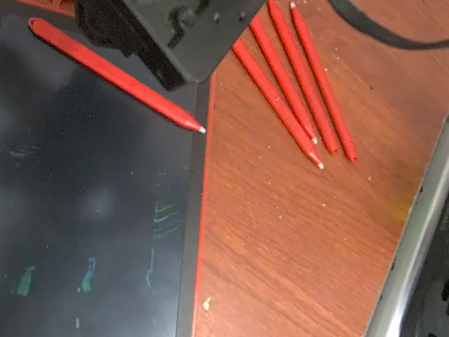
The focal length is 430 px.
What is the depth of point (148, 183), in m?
0.254
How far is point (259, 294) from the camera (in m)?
0.266
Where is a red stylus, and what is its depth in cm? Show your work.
Pixel: (40, 28)
Edges: (29, 21), (204, 133)
Size in the image = √((204 - 29)² + (133 - 21)²) = 208 px
Actual size ≈ 11.8 cm
Depth = focal length × actual size / size in the image = 430 × 11.8 / 208 = 24.4 cm
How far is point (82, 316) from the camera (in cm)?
22.8
